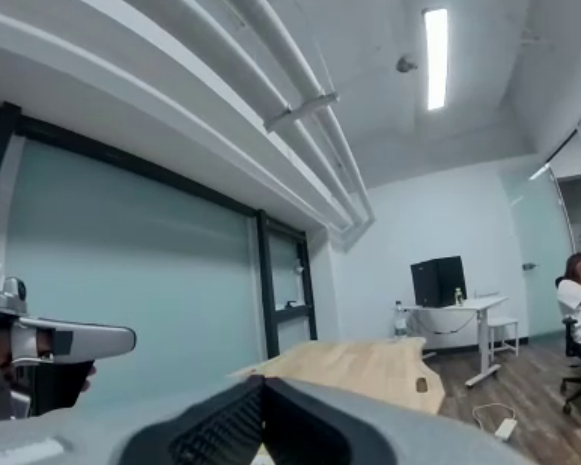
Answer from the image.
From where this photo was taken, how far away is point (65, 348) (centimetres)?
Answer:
11.2 cm.
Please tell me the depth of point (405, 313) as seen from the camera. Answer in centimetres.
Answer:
278.4 cm.
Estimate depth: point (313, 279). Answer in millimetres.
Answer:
2573 mm.
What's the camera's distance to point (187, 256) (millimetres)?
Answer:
1226 mm.
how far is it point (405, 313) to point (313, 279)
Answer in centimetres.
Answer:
139.4 cm.
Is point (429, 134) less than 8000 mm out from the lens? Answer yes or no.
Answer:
Yes.
